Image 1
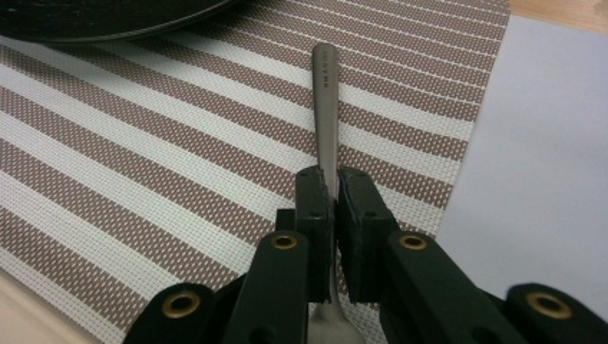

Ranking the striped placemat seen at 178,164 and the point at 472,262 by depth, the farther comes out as the striped placemat seen at 178,164.
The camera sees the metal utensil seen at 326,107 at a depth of fourteen centimetres.
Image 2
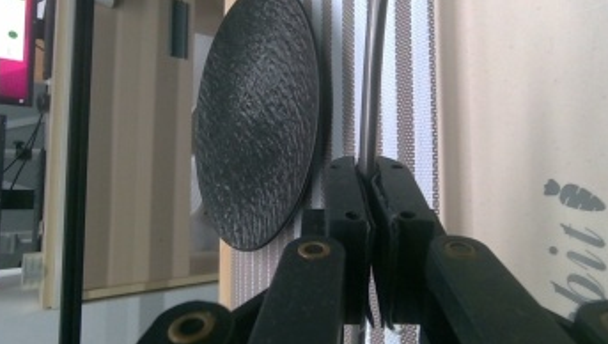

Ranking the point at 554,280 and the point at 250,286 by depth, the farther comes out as the point at 250,286.
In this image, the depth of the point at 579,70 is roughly thirteen centimetres.
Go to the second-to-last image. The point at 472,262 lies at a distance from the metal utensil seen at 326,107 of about eight centimetres.
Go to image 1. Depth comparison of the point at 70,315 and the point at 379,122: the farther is the point at 379,122.
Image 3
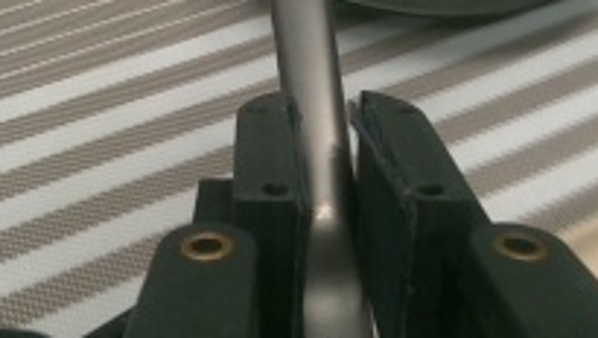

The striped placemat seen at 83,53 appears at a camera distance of twenty-four centimetres.
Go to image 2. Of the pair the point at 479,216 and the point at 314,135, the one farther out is the point at 314,135.
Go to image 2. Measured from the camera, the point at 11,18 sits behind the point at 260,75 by one hundred three centimetres.
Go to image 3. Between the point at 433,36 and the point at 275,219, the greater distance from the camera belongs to the point at 433,36.
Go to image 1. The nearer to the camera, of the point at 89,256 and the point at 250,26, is the point at 89,256.
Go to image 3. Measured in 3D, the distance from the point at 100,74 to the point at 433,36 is thirteen centimetres.
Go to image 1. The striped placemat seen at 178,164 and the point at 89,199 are four centimetres apart.
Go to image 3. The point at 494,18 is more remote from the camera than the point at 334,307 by eighteen centimetres.
